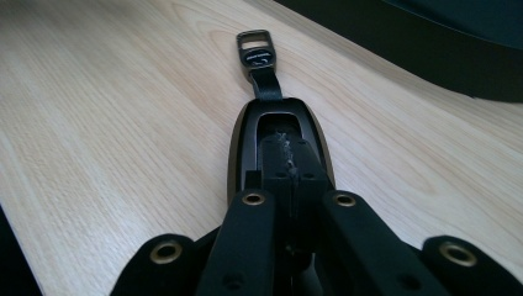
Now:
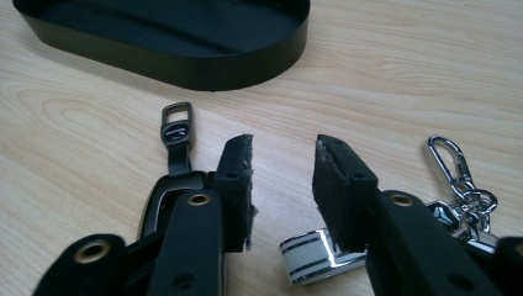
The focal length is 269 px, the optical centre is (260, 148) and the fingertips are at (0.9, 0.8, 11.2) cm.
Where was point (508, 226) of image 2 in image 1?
out of view
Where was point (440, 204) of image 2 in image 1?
out of view
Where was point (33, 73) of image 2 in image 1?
[223, 11]
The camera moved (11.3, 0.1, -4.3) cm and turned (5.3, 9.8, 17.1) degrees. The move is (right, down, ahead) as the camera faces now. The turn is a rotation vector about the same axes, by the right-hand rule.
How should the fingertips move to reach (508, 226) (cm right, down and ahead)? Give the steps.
In image 1: out of view, so can't triangulate
Estimated depth ≈ 13.4 cm
Right of the camera = (x - centre x) · depth / focal length = (508 - 260) · 13.4 / 269 = 12.4 cm
Down from the camera = (y - centre y) · depth / focal length = (226 - 148) · 13.4 / 269 = 3.9 cm
Offset = (right, down, depth) - fingertips = (12.4, 3.9, 13.4) - (0.9, 0.8, 11.2) = (11.5, 3.1, 2.2) cm
Between the fingers? no
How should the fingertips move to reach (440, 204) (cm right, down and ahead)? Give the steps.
In image 1: out of view, so can't triangulate
Estimated depth ≈ 13.4 cm
Right of the camera = (x - centre x) · depth / focal length = (440 - 260) · 13.4 / 269 = 9.0 cm
Down from the camera = (y - centre y) · depth / focal length = (204 - 148) · 13.4 / 269 = 2.8 cm
Offset = (right, down, depth) - fingertips = (9.0, 2.8, 13.4) - (0.9, 0.8, 11.2) = (8.1, 2.0, 2.2) cm
Between the fingers? no
